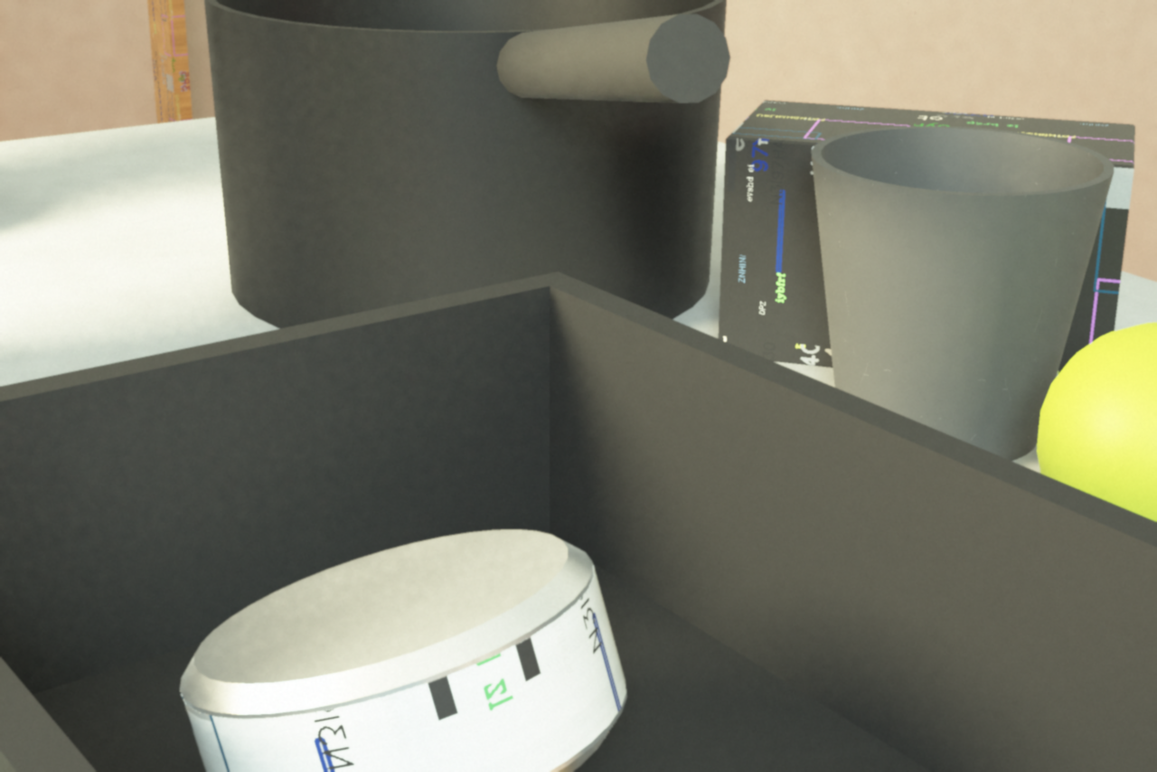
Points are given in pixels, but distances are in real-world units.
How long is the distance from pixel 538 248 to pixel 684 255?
0.234 ft

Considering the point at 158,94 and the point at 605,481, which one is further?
the point at 158,94

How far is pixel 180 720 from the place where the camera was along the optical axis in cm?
39.4

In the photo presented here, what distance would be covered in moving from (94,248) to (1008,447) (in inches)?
16.06

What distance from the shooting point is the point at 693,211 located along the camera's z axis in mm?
665

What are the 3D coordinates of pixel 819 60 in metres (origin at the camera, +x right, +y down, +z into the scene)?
(0.393, -0.532, 2.874)

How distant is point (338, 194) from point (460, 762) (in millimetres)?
336

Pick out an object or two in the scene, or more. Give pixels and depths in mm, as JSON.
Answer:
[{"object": "pot", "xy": [465, 148], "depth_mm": 602}]

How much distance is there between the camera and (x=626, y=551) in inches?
17.90

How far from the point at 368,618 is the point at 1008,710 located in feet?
0.425

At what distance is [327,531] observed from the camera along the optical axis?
1.443ft

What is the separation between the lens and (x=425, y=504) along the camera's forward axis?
0.455 metres

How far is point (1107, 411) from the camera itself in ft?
1.478

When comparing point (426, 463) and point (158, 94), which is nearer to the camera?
point (426, 463)

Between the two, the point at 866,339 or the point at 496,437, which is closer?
the point at 496,437

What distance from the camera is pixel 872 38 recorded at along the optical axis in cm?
283.9

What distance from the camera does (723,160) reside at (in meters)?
0.910

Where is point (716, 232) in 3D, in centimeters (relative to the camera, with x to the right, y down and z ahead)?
(6.1, -6.8, 78.2)
